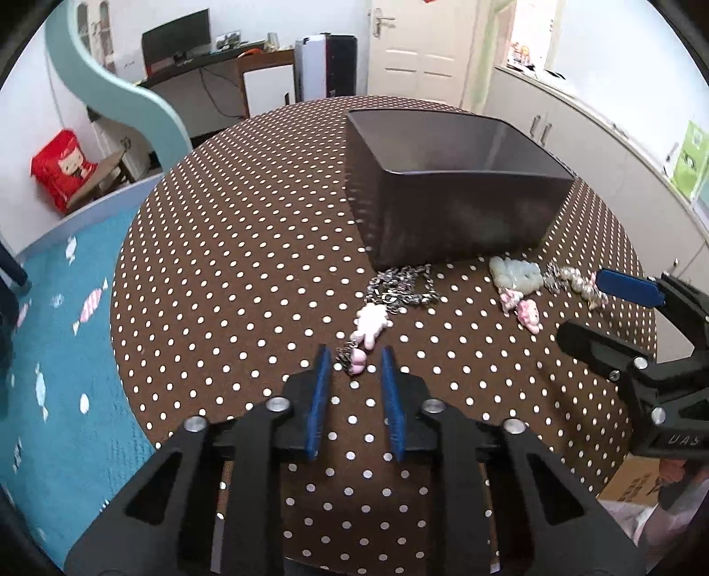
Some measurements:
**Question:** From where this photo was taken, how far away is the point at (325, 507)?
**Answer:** Estimated at 88mm.

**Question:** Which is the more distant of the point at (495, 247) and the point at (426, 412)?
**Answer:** The point at (495, 247) lies farther out.

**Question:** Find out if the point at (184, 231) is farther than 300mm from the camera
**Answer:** nope

